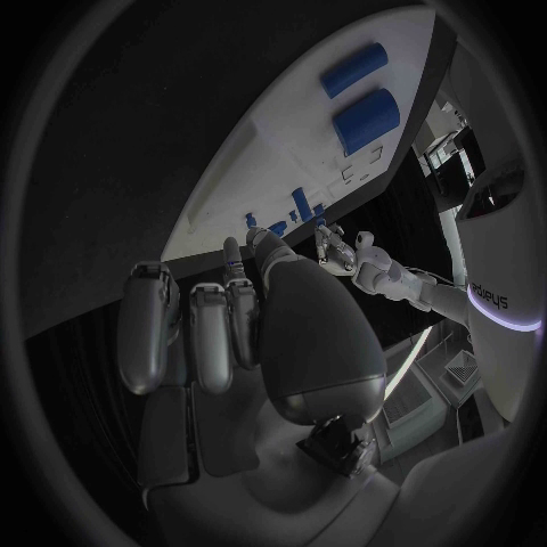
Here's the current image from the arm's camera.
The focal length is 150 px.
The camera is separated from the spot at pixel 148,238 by 16 cm.
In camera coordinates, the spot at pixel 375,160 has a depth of 18 cm.
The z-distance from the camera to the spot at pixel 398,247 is 117 cm.
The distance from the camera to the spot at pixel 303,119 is 11 cm.
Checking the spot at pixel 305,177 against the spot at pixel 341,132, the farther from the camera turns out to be the spot at pixel 305,177.
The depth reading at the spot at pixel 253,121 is 9 cm.
